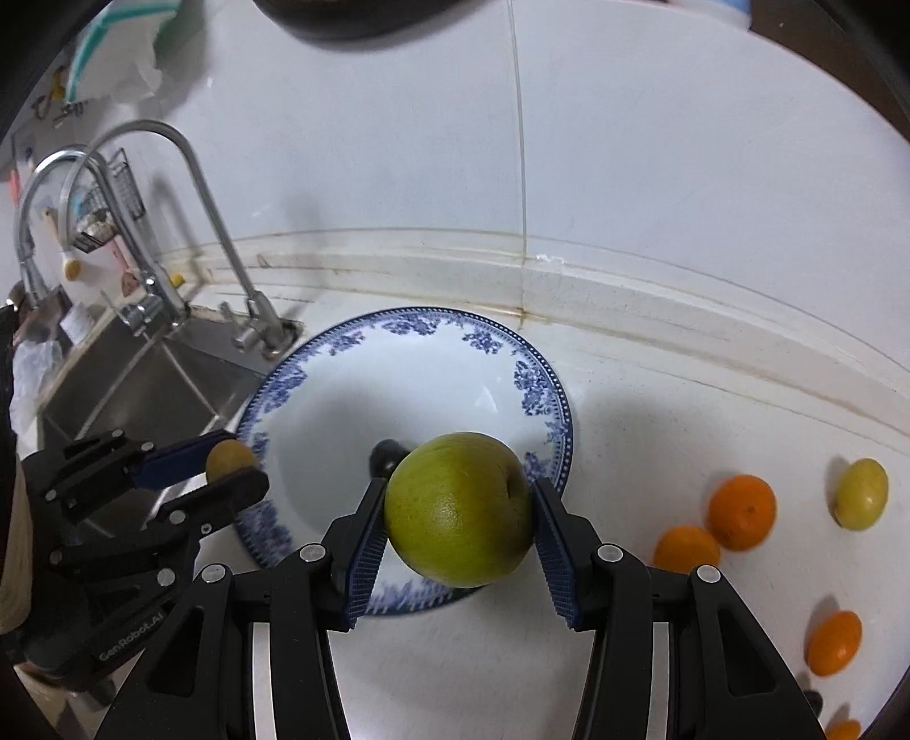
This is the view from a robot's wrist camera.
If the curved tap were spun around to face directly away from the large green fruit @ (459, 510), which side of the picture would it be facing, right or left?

left

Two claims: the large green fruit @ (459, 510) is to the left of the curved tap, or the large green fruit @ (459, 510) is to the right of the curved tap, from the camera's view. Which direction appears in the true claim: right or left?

right

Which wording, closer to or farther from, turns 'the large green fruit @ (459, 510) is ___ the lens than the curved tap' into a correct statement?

closer to

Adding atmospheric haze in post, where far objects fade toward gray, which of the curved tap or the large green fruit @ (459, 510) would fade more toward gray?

the curved tap

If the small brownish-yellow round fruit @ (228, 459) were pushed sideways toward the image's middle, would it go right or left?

right

